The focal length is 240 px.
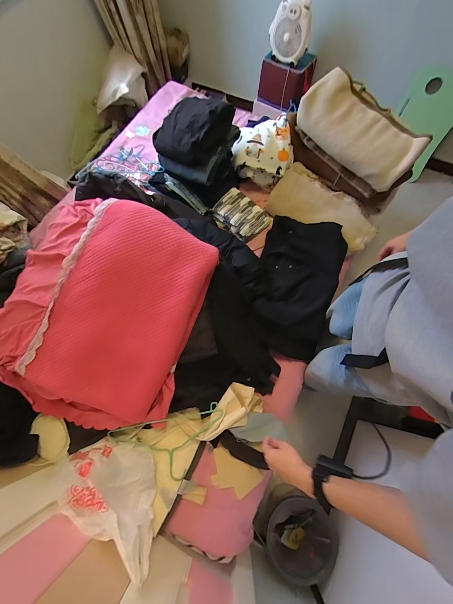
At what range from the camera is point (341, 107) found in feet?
3.422

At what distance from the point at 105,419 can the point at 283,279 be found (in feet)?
2.719

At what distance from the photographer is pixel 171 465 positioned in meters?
0.813

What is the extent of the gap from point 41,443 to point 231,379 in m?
0.703

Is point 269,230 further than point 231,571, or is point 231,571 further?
point 269,230

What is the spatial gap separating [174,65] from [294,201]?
6.096ft

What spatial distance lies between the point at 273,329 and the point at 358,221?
2.253 ft

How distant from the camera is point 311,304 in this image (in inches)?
37.71

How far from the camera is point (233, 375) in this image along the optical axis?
2.865ft

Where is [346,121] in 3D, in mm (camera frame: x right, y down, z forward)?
(526, -793, 1042)

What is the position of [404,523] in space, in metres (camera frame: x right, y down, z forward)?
(0.244, 0.303, 0.326)

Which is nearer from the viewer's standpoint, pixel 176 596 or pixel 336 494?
pixel 336 494

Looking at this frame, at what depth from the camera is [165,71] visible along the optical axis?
1.966 metres

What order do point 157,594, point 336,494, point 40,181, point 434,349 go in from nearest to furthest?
point 434,349, point 336,494, point 157,594, point 40,181

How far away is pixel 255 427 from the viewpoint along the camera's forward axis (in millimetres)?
829

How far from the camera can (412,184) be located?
6.458 feet

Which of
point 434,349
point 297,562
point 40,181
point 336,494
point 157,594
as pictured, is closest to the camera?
point 434,349

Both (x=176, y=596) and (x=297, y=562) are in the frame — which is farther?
(x=297, y=562)

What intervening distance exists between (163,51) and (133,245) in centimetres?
209.5

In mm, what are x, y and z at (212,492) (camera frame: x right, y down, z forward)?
(-50, 686, 858)

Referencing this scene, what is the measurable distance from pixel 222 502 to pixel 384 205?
1490 millimetres

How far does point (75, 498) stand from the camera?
2.193 feet

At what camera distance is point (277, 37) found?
5.209ft
